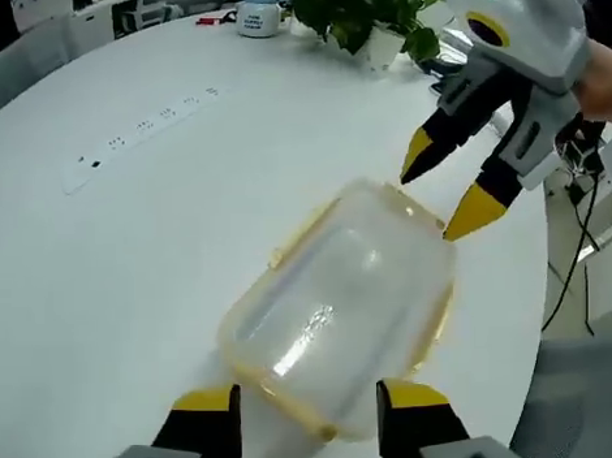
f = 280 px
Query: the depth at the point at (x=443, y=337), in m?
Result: Looks like 0.229m.
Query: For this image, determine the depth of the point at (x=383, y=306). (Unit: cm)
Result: I'd estimate 23.6cm.
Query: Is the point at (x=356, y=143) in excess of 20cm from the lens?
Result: Yes
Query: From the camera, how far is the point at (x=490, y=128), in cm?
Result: 55.6cm.
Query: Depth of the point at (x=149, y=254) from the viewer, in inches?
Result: 8.6in from the camera.
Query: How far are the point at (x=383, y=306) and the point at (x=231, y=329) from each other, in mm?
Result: Roughly 135mm.
